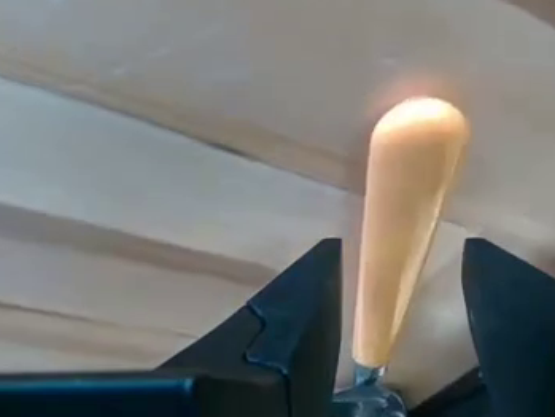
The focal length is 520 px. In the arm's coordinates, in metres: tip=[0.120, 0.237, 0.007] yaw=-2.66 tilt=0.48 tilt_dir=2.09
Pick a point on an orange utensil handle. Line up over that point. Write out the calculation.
Orange utensil handle: at (409, 201)
Spot straight below the gripper: (398, 211)
Gap right in the picture: about 0.002 m
Gap up in the picture: about 0.004 m
Picture right, in the arm's axes = (cos(yaw), sin(yaw)) = (cos(-2.66), sin(-2.66)) = (-0.886, -0.463)
Picture up, in the arm's axes = (-sin(yaw), cos(yaw)) = (0.463, -0.886)
Move = gap right * picture right + gap up * picture up = 0.002 * (-0.886, -0.463) + 0.004 * (0.463, -0.886) = (0.000, -0.004) m
Target = tip + move = (0.120, 0.237) + (0.000, -0.004) = (0.120, 0.233) m
Length of the move = sqrt(0.000^2 + (-0.004)^2) = 0.004 m
Lined up before moving (within 0.02 m)? 0.004 < 0.02, so yes
